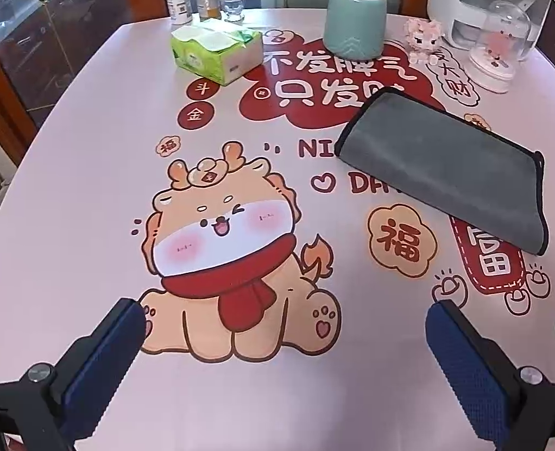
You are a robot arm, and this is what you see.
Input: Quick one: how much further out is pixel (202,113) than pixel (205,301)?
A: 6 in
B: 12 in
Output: A
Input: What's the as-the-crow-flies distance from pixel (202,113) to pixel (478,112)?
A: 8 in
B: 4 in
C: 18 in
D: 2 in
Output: C
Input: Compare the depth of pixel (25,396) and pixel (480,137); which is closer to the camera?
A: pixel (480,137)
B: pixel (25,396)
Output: B
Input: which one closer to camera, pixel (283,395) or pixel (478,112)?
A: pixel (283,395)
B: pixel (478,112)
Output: A
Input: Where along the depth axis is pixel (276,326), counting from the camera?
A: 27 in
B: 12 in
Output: B
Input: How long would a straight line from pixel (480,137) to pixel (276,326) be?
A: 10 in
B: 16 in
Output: B
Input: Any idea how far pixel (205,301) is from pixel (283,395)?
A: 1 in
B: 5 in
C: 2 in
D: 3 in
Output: B
